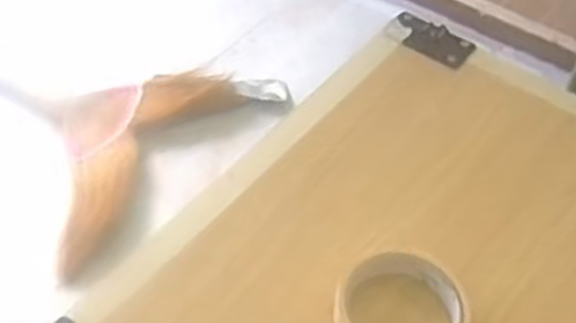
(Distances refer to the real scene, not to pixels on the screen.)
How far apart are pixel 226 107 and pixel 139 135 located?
14.3 centimetres

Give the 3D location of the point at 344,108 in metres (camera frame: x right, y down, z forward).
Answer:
(0.050, -0.047, 0.700)

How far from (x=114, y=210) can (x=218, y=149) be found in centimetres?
19.3

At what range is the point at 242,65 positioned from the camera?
4.255 feet

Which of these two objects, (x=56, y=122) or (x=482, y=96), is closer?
(x=482, y=96)

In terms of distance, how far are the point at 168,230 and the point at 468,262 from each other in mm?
235

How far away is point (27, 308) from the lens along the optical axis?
93.7 cm

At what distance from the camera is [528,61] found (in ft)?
4.348

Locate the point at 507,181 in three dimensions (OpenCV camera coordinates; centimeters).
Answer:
(18.5, 1.7, 66.4)

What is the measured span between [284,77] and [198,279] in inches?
30.24

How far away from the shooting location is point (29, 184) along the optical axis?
42.34 inches

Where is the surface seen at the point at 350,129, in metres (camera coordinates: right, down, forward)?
(0.055, -0.028, 0.685)

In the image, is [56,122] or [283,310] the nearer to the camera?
[283,310]

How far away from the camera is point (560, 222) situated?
642 millimetres

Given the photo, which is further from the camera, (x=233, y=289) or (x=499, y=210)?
(x=499, y=210)

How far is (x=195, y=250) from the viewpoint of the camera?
0.594m

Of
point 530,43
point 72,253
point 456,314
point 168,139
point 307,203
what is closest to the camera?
point 456,314

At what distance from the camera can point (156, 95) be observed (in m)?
1.151

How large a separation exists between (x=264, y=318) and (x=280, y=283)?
0.032 m

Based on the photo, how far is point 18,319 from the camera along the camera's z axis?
92.3 centimetres

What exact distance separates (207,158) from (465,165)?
54.6cm

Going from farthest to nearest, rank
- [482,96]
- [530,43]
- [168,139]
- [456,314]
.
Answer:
1. [530,43]
2. [168,139]
3. [482,96]
4. [456,314]

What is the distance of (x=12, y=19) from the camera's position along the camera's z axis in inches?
55.13
